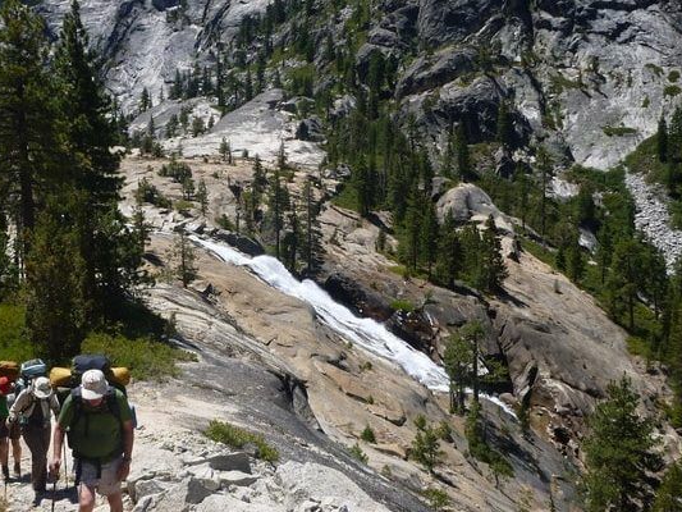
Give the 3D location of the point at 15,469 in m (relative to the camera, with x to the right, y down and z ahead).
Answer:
(-5.72, 3.76, 10.68)

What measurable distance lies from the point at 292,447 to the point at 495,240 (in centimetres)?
6599

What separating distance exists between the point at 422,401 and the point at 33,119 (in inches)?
1301

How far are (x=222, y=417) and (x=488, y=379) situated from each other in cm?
4904

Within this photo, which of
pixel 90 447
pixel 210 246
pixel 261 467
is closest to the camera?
pixel 90 447

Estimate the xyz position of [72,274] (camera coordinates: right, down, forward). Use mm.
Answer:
(-7741, 539, 17649)

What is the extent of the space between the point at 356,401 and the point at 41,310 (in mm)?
24154

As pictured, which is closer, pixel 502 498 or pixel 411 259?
pixel 502 498

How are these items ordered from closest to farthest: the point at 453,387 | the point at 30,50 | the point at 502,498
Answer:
the point at 30,50 → the point at 502,498 → the point at 453,387

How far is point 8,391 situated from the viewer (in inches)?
444

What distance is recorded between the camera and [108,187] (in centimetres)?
2976

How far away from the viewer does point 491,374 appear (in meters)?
63.6

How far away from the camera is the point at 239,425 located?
16608 mm

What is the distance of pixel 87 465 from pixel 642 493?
169ft

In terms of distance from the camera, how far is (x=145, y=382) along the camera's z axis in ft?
60.6

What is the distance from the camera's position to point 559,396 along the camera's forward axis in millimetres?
64230

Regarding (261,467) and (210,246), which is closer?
(261,467)

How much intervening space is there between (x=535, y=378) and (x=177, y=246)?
3866 centimetres

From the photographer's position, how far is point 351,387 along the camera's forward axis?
3962 cm

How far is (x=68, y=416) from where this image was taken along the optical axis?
24.7ft

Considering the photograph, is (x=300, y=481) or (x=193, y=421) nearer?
(x=300, y=481)

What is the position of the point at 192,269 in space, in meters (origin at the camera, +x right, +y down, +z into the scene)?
(-10.80, 0.99, 45.40)

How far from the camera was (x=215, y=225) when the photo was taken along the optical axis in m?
72.1
